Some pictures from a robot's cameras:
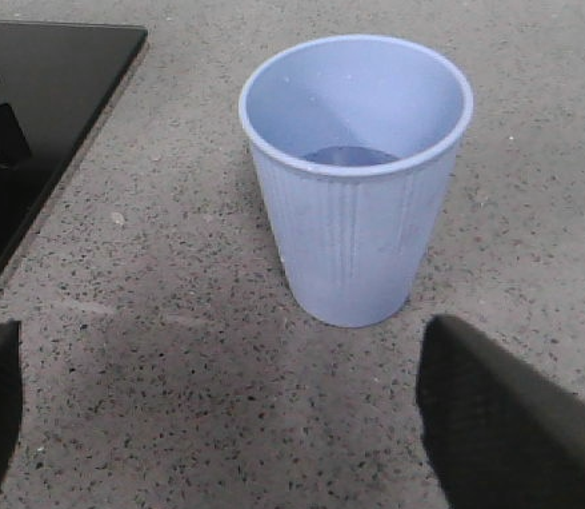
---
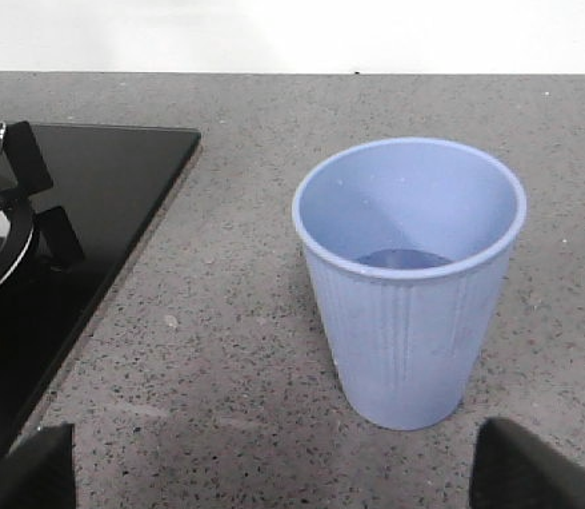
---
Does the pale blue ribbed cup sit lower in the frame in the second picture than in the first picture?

yes

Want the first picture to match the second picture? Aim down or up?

up

